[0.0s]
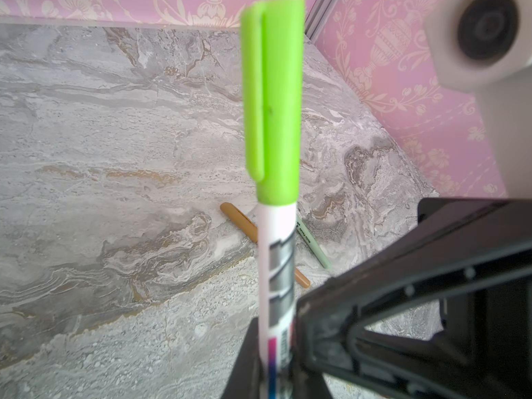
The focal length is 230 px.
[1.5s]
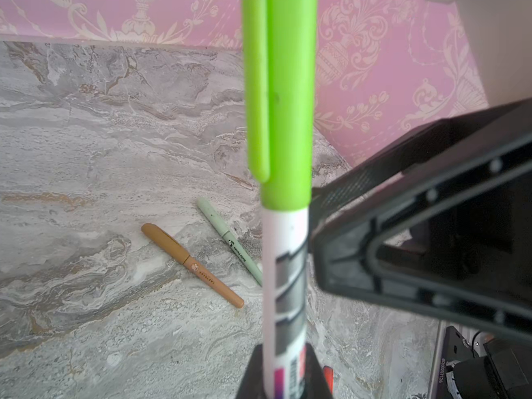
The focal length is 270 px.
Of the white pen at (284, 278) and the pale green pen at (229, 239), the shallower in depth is the white pen.
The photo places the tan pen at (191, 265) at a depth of 30.9 cm.
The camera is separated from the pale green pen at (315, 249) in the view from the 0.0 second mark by 30.1 cm.
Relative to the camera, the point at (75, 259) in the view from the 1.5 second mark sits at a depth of 27.1 cm.
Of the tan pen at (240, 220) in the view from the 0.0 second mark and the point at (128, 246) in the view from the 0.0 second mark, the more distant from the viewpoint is the tan pen at (240, 220) in the view from the 0.0 second mark.
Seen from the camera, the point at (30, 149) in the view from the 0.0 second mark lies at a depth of 23.0 cm.
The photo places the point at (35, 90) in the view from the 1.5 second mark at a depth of 35.8 cm.
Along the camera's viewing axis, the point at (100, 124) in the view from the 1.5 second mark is 37.4 cm out.
